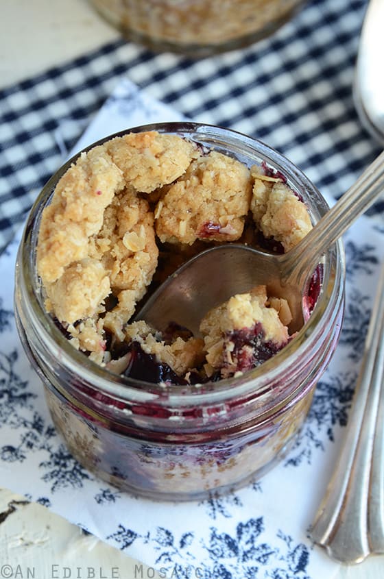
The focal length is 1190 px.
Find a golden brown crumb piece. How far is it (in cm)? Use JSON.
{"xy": [125, 255], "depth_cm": 29.0}
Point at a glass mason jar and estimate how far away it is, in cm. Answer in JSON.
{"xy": [182, 416], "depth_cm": 27.2}
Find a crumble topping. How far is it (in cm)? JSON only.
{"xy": [175, 226], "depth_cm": 29.1}
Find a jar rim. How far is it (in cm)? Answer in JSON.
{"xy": [174, 390], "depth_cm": 26.8}
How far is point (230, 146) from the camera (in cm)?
29.9
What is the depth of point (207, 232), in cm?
29.4
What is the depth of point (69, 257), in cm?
27.4
